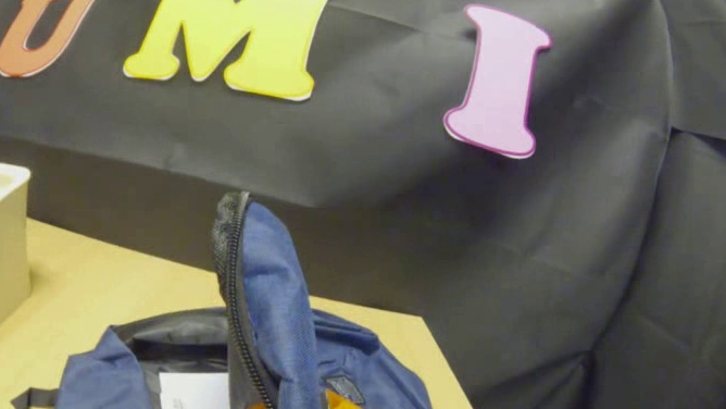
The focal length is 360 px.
**Question:** The bag located at (332, 368) is how far from the camera?
1) 0.082 metres
2) 0.040 metres
3) 0.168 metres
4) 0.344 metres
**Answer:** 4

**Question:** how far away is point (371, 140) from the camera in this shot
1) 1.185 metres
2) 0.559 metres
3) 2.515 metres
4) 5.336 metres
**Answer:** 2

**Question:** Which sits further from the lens, point (321, 237) or the white book located at (197, 406)?
1) the white book located at (197, 406)
2) point (321, 237)
**Answer:** 2

**Question:** Q: distance between point (556, 210) and the white book located at (197, 406)?
1) 0.648 metres
2) 1.823 metres
3) 1.087 metres
**Answer:** 1

**Question:** Which object lies further away from the lens, point (251, 294) or point (434, 214)?
1) point (434, 214)
2) point (251, 294)
**Answer:** 1

